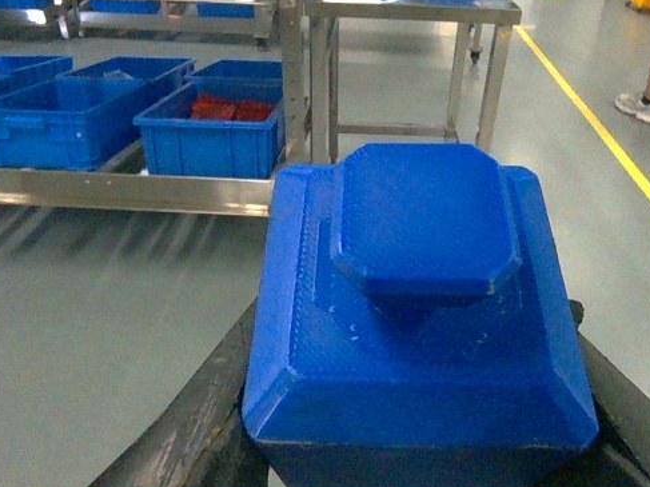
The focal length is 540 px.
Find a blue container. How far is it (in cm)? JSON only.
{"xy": [418, 374], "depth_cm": 6.3}
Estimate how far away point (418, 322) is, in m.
0.067
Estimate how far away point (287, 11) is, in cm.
129.0
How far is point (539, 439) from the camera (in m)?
0.066
